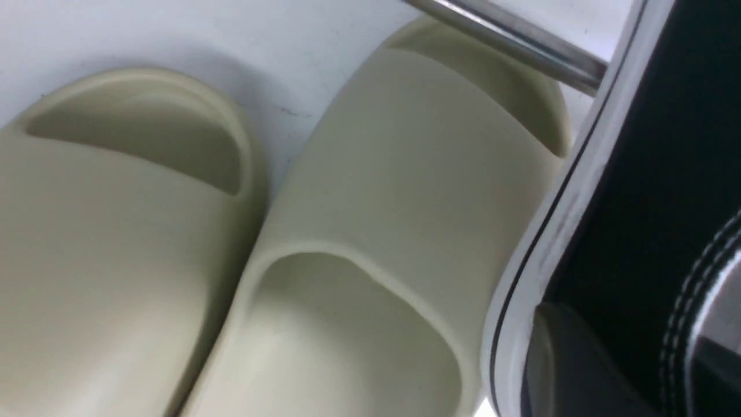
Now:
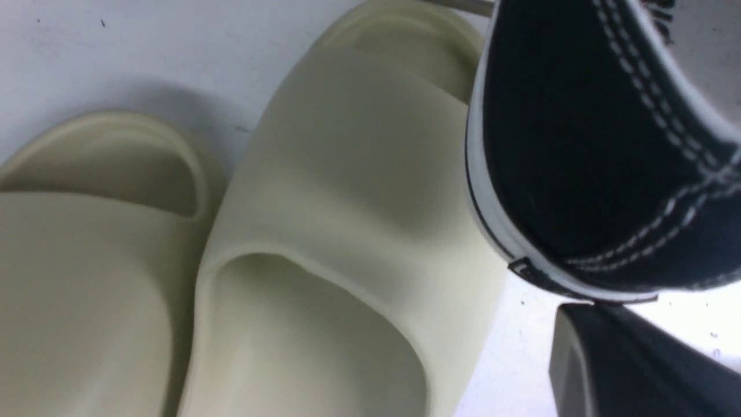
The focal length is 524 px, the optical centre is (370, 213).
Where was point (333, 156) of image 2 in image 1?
[411, 167]
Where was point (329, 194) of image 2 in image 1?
[404, 206]
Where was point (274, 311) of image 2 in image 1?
[305, 309]
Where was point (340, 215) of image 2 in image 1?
[413, 229]
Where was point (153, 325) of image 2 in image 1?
[184, 304]
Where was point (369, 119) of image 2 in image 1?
[449, 134]
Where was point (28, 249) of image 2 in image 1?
[65, 203]
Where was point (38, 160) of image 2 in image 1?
[75, 106]
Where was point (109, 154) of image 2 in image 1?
[150, 113]
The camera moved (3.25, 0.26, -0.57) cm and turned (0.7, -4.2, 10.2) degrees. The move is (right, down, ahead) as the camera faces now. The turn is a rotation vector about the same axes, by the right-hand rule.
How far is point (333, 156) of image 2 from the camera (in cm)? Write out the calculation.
In image 1: (411, 167)
Lens distortion: small
Corrected for the turn = (411, 167) rotated by (-0.7, 4.2, -10.2) degrees = (441, 163)
Disparity in x = 441 - 333 = 108 px
Pixels from centre = 441 - 370 = 71 px
Depth = (focal length × move right - pixels from centre × move ahead) / disparity = (524 × 3.25 - 71 × (-0.57)) / 108 = (1703 - (-40.47)) / 108 = 1743.47 / 108 = 16.1 cm
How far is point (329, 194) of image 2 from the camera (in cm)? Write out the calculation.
In image 1: (404, 206)
Lens distortion: small
Corrected for the turn = (404, 206) rotated by (-0.7, 4.2, -10.2) degrees = (441, 203)
Disparity in x = 441 - 329 = 112 px
Pixels from centre = 441 - 370 = 71 px
Depth = (focal length × move right - pixels from centre × move ahead) / disparity = (524 × 3.25 - 71 × (-0.57)) / 112 = (1703 - (-40.47)) / 112 = 1743.47 / 112 = 15.6 cm
